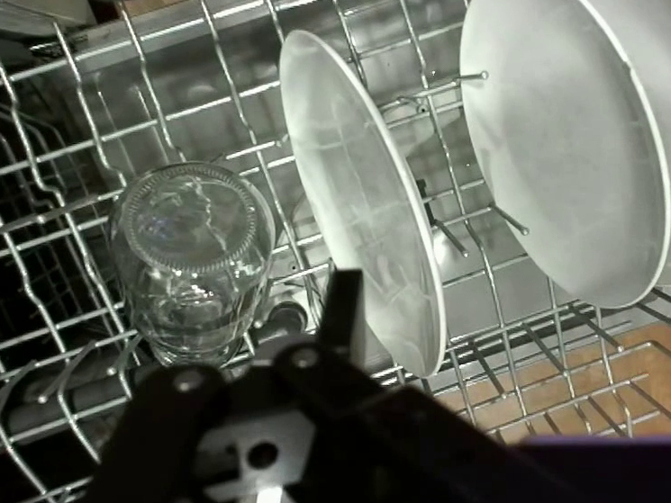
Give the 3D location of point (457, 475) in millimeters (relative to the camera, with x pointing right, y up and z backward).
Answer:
(15, -28, -81)

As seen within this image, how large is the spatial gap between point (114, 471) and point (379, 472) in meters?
0.035

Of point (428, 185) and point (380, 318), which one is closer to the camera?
point (380, 318)

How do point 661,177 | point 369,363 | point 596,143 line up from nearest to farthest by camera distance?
point 661,177
point 596,143
point 369,363

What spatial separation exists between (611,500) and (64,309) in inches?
17.93

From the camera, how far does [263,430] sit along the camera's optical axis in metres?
0.115

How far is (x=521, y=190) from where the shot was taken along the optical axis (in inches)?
16.72

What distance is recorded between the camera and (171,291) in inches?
12.73

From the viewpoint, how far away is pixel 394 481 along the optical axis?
89 mm

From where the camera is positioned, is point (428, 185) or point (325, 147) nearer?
point (325, 147)

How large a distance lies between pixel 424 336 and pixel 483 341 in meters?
0.158

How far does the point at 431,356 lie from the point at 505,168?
166 millimetres

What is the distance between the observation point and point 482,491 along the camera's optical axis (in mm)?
77

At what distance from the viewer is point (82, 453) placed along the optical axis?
1.593ft

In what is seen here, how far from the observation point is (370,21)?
437 millimetres

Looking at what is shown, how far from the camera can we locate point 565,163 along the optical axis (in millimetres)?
366

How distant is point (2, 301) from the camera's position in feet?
1.574

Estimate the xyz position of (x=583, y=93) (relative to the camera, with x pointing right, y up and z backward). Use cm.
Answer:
(12.6, 8.1, -32.1)

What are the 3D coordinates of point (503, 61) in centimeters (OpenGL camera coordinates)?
(10.0, 11.4, -38.3)

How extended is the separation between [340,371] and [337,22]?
0.366m

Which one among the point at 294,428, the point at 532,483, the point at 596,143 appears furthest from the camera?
the point at 596,143

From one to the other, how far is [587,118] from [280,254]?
240 millimetres

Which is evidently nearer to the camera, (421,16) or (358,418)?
(358,418)
